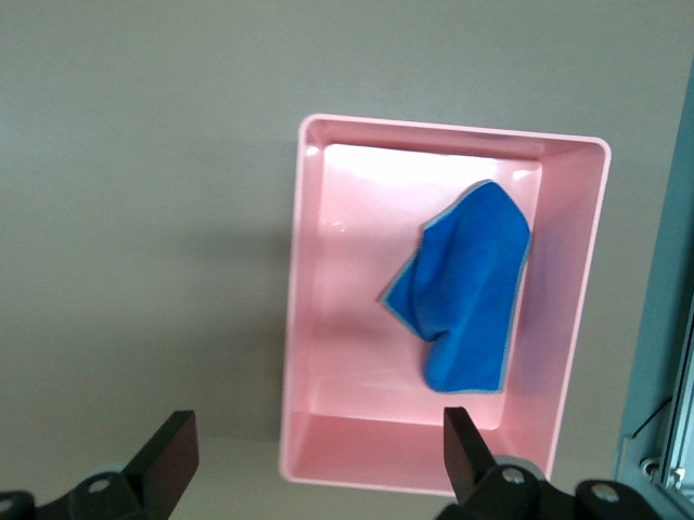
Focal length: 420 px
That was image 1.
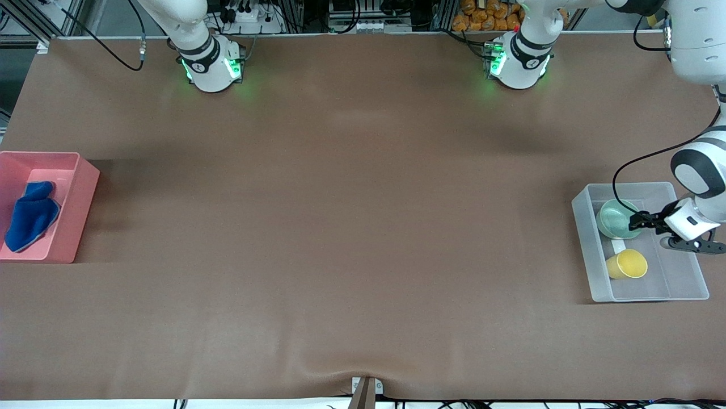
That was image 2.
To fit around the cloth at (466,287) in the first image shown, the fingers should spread 12.9 centimetres.
